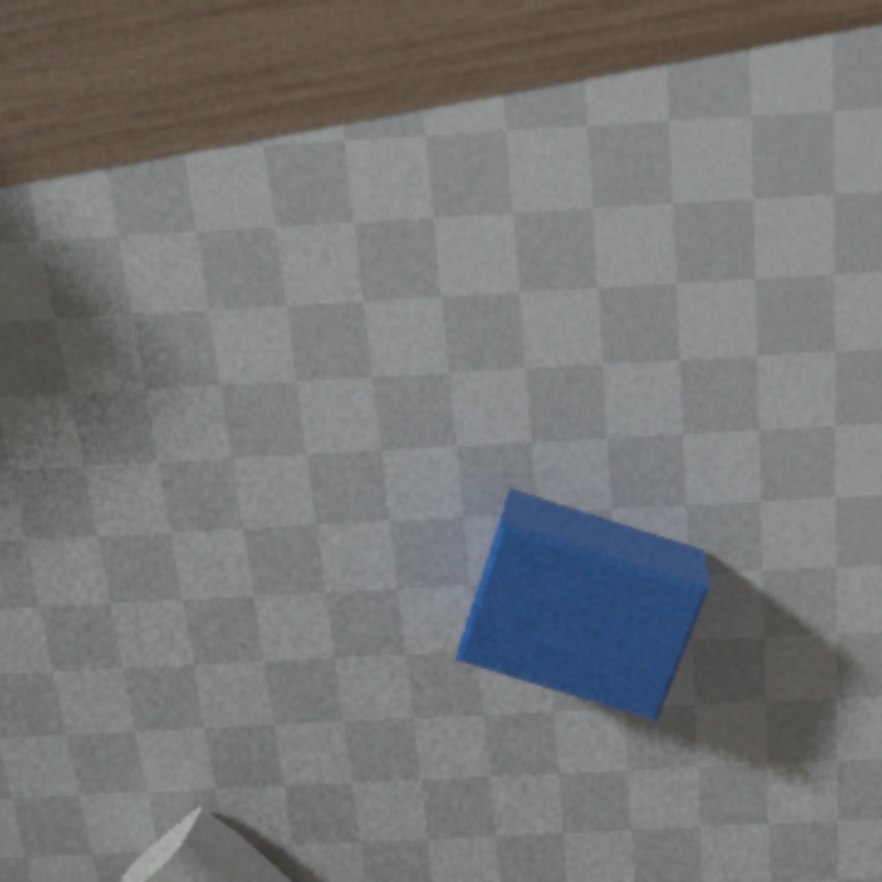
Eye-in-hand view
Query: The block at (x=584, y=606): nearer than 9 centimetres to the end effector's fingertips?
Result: Yes
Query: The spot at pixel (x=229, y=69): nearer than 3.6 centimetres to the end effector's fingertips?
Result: No
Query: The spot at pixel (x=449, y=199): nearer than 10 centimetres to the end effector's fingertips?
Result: Yes
